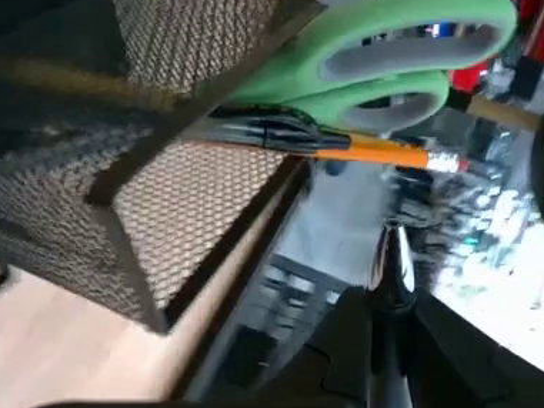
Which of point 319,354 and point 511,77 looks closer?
point 319,354

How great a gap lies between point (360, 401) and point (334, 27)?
0.103 metres

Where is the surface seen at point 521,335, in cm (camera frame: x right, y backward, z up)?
(198.5, -338.4, -105.2)

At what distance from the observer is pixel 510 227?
400.4cm

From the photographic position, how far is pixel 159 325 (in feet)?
0.333

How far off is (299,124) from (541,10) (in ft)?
16.377

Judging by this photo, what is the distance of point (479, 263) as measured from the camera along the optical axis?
410.6 cm

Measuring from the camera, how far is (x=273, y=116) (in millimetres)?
137

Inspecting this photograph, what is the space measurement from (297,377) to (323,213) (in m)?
3.557

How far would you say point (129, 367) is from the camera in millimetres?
322

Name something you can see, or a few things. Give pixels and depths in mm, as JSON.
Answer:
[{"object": "orange pencil", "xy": [360, 149], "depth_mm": 163}, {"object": "dark slim pen", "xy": [390, 276], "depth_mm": 91}]

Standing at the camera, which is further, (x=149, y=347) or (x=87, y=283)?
(x=149, y=347)

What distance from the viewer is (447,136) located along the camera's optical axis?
7.875 feet

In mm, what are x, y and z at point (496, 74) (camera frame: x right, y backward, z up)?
(2267, -4448, 1316)

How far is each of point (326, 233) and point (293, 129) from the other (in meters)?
3.762

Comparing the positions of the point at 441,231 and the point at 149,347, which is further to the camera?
the point at 441,231

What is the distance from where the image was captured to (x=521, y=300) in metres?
3.501

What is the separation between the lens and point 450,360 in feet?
0.212
